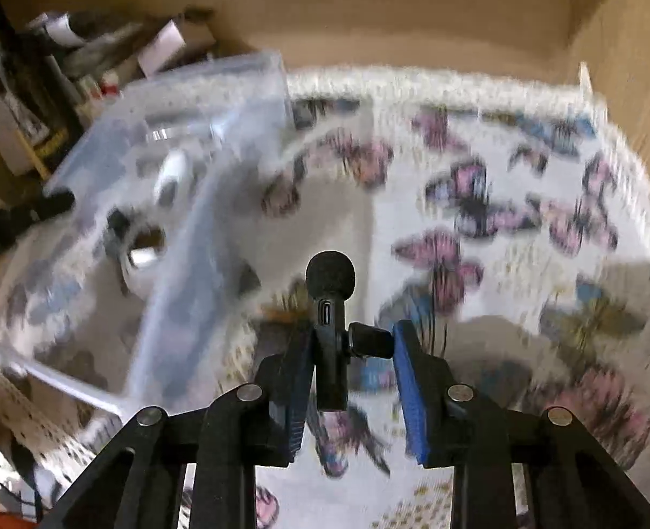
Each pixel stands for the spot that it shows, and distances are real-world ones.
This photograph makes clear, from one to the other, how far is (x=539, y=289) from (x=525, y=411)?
0.240 feet

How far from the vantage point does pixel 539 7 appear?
0.220 m

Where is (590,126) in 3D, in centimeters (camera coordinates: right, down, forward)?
(24.6, -12.7, 21.6)

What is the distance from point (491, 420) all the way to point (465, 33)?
1.253 ft

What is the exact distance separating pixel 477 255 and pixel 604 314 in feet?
0.302

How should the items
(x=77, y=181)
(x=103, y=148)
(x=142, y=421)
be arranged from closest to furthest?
(x=142, y=421) < (x=77, y=181) < (x=103, y=148)

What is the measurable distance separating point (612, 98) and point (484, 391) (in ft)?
0.897

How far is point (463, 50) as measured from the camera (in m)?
0.298

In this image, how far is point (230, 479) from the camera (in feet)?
0.174

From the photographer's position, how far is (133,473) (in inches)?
2.02

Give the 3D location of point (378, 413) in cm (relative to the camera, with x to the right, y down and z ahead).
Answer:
(2.5, 7.2, 14.6)

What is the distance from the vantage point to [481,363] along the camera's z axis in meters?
0.150

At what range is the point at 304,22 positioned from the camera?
312mm

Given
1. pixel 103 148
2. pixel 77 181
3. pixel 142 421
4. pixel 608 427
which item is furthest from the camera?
pixel 103 148

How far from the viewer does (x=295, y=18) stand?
0.309 metres

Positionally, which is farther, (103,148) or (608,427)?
(103,148)

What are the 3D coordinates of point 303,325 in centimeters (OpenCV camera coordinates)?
(-0.8, 2.2, 11.7)

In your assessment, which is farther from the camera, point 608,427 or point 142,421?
point 608,427

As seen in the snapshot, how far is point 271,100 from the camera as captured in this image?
232 mm

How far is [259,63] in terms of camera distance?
0.227 metres

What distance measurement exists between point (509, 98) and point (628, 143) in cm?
12.6

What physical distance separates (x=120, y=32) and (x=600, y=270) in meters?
0.509

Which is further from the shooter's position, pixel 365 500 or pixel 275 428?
pixel 365 500
